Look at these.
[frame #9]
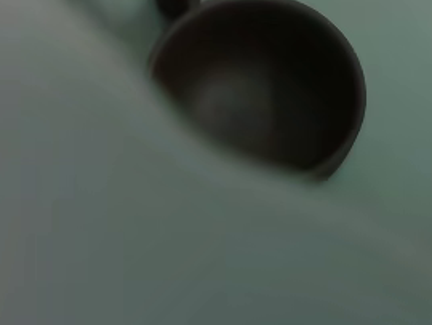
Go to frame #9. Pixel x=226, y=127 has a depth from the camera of 24.5 centimetres.
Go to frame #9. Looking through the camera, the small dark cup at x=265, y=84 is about 24.6 centimetres away.
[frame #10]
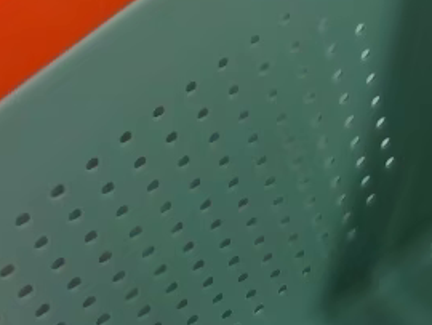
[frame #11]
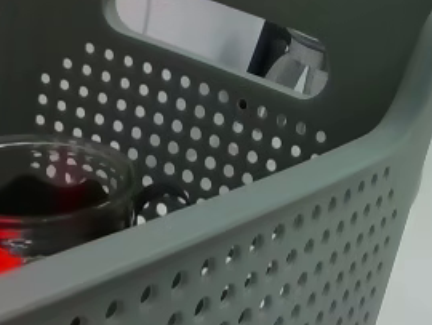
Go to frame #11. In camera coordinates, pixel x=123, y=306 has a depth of 19.6 centimetres.
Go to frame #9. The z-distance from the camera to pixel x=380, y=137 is 26.1 centimetres.
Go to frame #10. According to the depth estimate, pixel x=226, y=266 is 28.7 centimetres from the camera.
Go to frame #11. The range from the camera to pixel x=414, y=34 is 36.0 centimetres.
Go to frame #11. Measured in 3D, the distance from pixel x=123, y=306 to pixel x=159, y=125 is 24.8 centimetres.
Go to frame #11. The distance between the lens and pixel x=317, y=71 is 61.4 centimetres.
